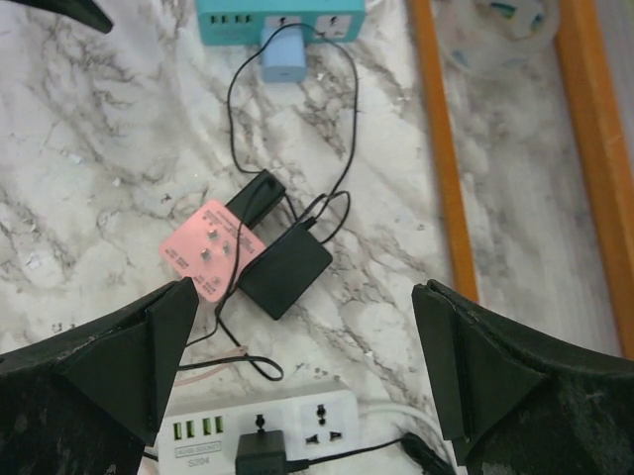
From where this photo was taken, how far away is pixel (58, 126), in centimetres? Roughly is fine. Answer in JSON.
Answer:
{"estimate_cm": 35}
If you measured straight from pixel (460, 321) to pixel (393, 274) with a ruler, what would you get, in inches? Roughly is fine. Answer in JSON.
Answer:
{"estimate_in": 11}
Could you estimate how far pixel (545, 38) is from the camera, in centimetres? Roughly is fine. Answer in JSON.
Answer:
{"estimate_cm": 37}
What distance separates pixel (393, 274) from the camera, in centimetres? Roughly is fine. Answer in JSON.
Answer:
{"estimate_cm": 38}
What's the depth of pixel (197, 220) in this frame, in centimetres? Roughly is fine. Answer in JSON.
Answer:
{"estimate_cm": 30}
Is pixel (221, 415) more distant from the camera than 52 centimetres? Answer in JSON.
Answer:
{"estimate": false}
